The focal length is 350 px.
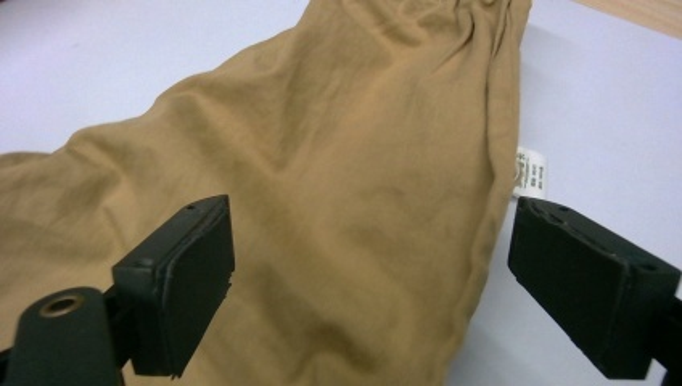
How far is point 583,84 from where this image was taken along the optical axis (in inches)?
7.21

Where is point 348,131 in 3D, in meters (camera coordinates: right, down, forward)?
(0.003, -0.026, 0.149)

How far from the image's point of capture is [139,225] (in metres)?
0.116

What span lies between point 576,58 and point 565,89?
2.7 cm

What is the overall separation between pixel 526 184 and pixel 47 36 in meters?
0.292

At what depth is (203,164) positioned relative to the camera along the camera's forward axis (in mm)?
124

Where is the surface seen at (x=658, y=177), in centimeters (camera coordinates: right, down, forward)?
(14.1, -0.7, 15.4)

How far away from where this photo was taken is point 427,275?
0.353 ft

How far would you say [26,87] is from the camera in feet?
0.648

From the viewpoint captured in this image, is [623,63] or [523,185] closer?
[523,185]

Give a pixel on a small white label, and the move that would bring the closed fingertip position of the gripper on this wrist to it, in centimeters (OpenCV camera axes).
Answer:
(529, 172), offset (7.7, -1.5, 4.5)

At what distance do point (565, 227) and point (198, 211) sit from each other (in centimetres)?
8.1

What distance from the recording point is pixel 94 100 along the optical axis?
0.625 ft

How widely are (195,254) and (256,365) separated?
0.044 meters

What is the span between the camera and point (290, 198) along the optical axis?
0.404 ft

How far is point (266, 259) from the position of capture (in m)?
0.107

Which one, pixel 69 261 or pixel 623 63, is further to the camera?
pixel 623 63

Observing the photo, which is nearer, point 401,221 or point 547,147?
point 401,221
